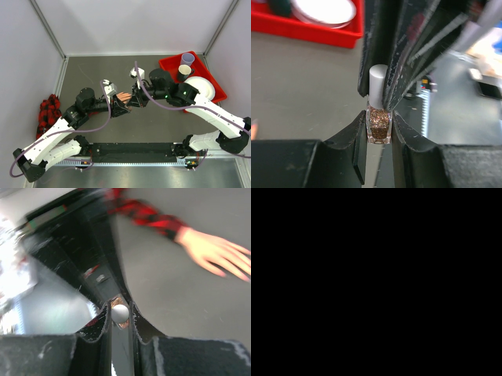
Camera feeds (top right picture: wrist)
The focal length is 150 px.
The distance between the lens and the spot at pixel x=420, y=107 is 0.521 metres.
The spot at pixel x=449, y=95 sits 0.599 metres from the camera.
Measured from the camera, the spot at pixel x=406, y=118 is 0.482 metres away.
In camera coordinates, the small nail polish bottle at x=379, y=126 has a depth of 0.117 metres.
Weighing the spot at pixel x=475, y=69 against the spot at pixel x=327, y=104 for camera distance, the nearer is the spot at pixel x=327, y=104.
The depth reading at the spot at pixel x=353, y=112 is 0.440 metres.
